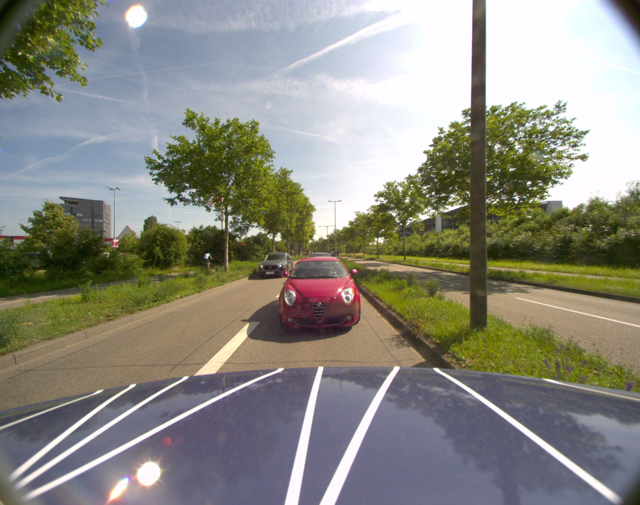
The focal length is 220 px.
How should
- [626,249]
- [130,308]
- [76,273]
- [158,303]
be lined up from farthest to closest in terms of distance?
[626,249] > [76,273] > [158,303] > [130,308]

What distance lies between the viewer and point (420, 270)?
1920 centimetres

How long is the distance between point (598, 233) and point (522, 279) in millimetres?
15260

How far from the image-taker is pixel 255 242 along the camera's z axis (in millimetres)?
52243

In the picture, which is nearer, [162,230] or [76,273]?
[76,273]

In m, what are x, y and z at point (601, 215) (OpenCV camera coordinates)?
(24.70, -3.51, 19.84)

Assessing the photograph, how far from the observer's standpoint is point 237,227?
2980 cm

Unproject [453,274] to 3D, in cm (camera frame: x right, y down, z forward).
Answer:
(952, 140, 1622)

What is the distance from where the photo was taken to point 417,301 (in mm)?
6240

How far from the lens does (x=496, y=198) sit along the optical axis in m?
14.2

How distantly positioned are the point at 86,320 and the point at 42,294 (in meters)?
8.37

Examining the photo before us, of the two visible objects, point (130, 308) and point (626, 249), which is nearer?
point (130, 308)

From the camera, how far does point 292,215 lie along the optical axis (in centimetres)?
3080

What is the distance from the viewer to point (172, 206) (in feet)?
45.7

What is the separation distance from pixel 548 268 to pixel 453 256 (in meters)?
21.5

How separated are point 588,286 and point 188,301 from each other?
1578 centimetres

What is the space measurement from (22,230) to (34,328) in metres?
21.3

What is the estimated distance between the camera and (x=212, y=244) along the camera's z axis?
2724cm

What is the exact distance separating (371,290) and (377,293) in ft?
2.04

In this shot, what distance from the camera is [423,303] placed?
6.14 metres

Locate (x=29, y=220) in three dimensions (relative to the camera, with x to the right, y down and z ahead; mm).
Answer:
(-22645, -2684, 17458)

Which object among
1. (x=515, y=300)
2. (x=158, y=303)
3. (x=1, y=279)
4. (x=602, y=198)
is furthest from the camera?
(x=602, y=198)
